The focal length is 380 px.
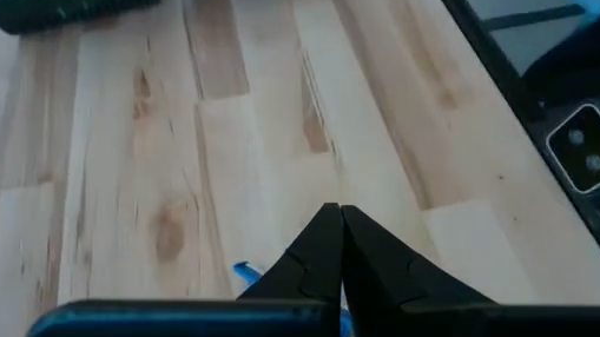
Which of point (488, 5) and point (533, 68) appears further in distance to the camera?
point (488, 5)

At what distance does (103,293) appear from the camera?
221 millimetres

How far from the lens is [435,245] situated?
0.228 m

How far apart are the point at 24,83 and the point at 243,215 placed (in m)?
0.217

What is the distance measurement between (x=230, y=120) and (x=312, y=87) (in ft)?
0.222

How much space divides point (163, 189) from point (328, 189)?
0.356 feet

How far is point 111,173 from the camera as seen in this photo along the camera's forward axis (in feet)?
0.852

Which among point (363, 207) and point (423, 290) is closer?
point (423, 290)

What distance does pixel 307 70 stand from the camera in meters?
0.302

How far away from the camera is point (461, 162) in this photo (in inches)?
10.08

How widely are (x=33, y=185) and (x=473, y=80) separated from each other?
0.325 meters

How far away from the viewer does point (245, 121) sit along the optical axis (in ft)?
0.913

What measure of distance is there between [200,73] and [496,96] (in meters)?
0.228

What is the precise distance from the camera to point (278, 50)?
31.4 cm

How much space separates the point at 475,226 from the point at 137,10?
0.331 m

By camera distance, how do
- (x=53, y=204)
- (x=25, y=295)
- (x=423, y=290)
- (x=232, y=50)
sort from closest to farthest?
(x=423, y=290), (x=25, y=295), (x=53, y=204), (x=232, y=50)

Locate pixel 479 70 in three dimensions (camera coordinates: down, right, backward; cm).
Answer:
(-7.8, 14.1, -29.7)

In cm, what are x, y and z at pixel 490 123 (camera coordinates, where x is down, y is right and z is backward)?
(-3.3, 13.7, -27.1)

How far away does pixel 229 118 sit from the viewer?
28.0 cm

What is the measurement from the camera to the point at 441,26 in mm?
323

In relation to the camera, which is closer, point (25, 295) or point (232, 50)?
point (25, 295)

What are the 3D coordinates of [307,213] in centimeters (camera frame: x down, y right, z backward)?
(2.8, 0.4, -24.1)

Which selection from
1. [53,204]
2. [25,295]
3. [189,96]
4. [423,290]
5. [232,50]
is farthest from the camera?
[232,50]
